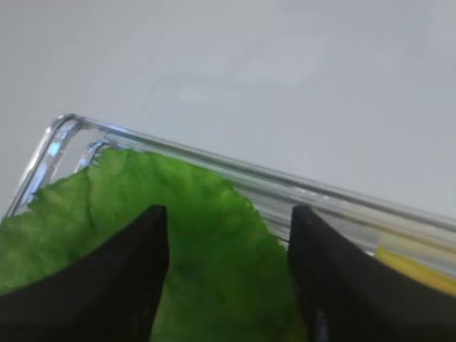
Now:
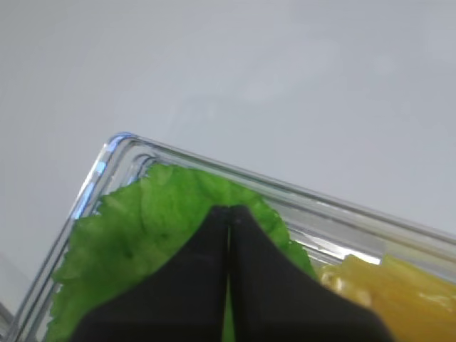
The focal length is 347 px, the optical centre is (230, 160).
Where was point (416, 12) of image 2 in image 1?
out of view
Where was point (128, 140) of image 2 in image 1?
[73, 123]
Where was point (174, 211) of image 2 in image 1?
[129, 204]
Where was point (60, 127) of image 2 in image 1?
[19, 116]
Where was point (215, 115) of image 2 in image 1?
[186, 96]
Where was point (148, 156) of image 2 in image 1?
[100, 139]
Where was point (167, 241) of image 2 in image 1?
hidden
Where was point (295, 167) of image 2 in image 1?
[274, 151]
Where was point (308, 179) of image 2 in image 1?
[289, 163]
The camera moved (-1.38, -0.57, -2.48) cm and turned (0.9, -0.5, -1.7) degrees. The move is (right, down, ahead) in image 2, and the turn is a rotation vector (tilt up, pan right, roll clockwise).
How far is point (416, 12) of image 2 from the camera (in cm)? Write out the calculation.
In image 1: out of view, so can't triangulate
Depth by eye ≈ 22.2 cm
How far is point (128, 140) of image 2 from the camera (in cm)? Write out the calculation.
In image 1: (73, 123)
Lens distortion: small
Corrected for the turn = (73, 123) rotated by (-0.9, 0.5, 1.7) degrees = (78, 124)
Shift in x = 78 - 128 = -50 px
Pixels from centre = 78 - 230 = -152 px
Depth = (focal length * move right - pixels from centre * move ahead) / shift = (347 * (-1.38) - (-152) * (-2.48)) / (-50) = (-478.86 - 376.96) / (-50) = -855.82 / (-50) = 17.1 cm
